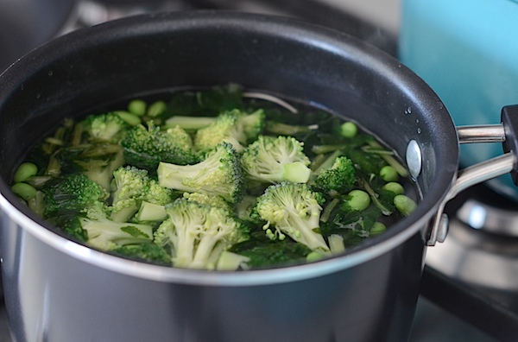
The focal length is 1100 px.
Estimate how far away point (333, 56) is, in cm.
49.4
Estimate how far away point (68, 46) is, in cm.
47.5
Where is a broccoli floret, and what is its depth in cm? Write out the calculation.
Position in the image: (198, 233)
Opposite edges: (154, 232), (247, 235)
Size in the image = sqrt((247 - 154)**2 + (235 - 232)**2) = 93 px
Physical size ~ 3.6 cm
Depth = focal length * physical size / size in the image = 1100 * 3.6 / 93 = 42.6 cm
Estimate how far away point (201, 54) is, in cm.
51.5
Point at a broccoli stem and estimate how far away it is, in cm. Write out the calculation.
Position in the image: (188, 122)
Opposite edges: (165, 123), (215, 119)
Size in the image = sqrt((215 - 165)**2 + (123 - 119)**2) = 50 px
Physical size ~ 2.3 cm
Depth = focal length * physical size / size in the image = 1100 * 2.3 / 50 = 50.6 cm
